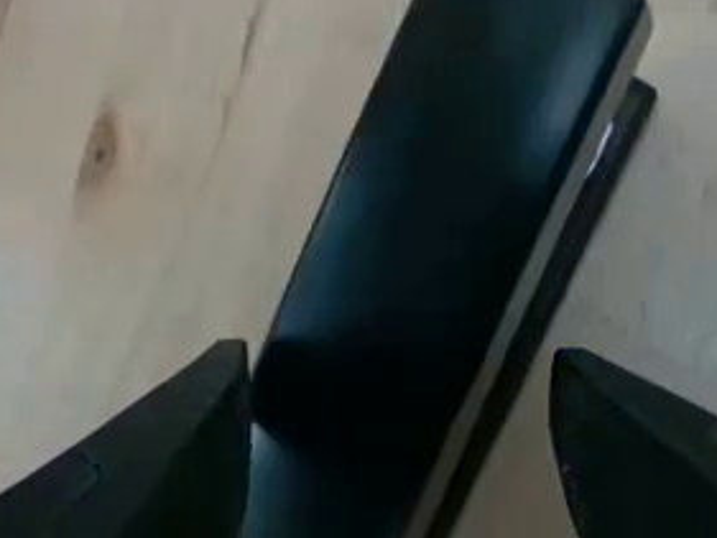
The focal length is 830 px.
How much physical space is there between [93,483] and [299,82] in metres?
0.120

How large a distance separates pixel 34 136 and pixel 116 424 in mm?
124

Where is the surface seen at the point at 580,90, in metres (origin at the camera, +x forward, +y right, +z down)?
(0.110, 0.029, -0.024)

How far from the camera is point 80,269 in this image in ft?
0.573

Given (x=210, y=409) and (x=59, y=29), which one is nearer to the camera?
(x=210, y=409)

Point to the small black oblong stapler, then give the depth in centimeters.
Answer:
(437, 269), 11.2 centimeters

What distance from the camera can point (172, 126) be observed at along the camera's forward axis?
0.583 feet

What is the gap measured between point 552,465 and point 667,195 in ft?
0.176

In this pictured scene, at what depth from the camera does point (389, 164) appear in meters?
0.116

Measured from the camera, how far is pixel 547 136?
0.111m

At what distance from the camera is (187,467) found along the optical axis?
0.250 feet

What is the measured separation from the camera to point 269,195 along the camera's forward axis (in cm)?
17.0

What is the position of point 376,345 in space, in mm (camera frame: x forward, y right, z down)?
(113, 2, 10)

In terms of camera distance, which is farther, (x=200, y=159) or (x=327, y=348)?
(x=200, y=159)

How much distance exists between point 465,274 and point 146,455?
52 millimetres

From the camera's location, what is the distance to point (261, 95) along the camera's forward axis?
0.175 meters

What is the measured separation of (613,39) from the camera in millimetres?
110
